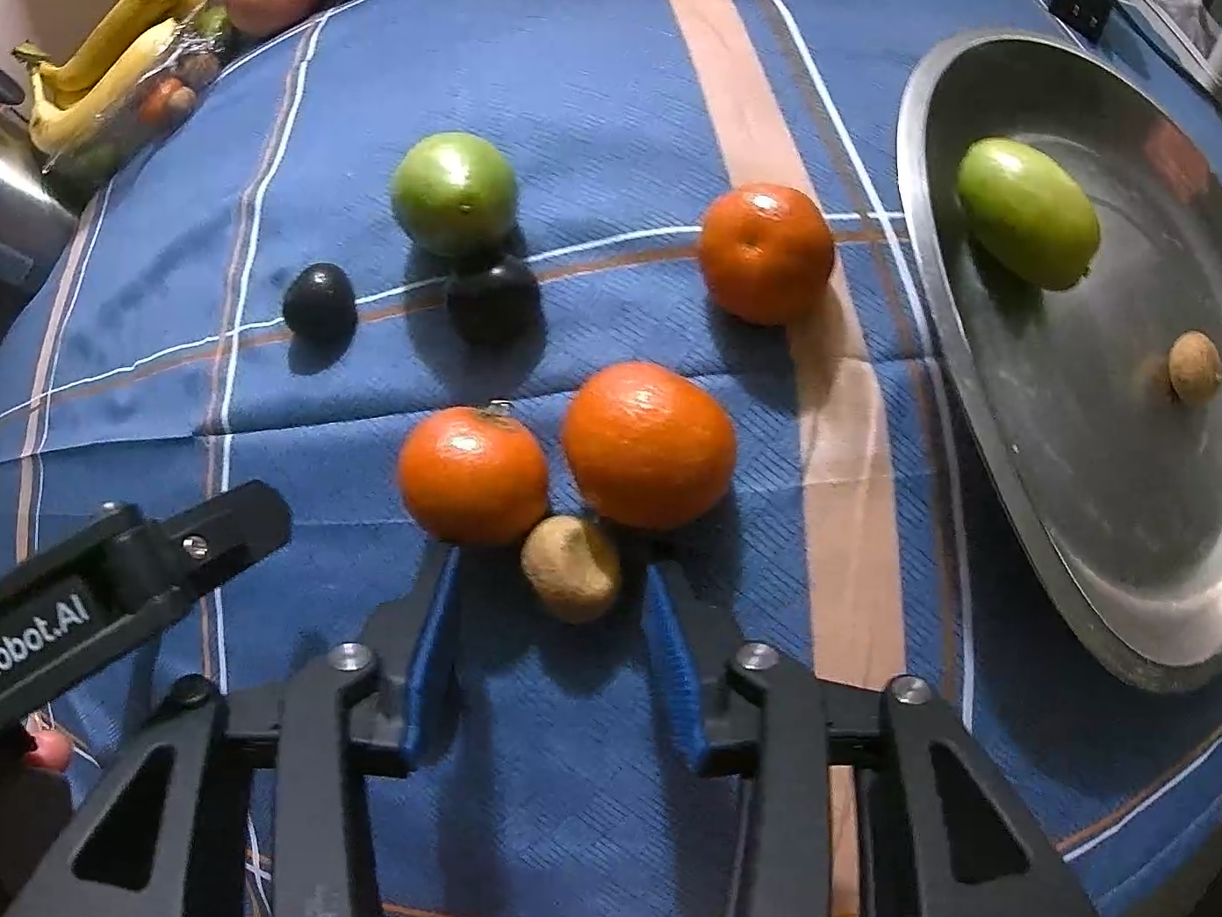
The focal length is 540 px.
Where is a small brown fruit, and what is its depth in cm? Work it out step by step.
Location: (570, 557)
Opposite edges: (544, 520), (602, 614)
Size in pixels = √((602 - 544)² + (614 - 520)²) = 110 px
Actual size ≈ 2.6 cm
Depth = focal length × actual size / size in pixels = 540 × 2.6 / 110 = 12.8 cm
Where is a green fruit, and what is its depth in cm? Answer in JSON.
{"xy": [452, 188], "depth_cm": 12.8}
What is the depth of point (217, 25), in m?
0.251
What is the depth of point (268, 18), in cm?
24.5
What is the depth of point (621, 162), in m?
0.159
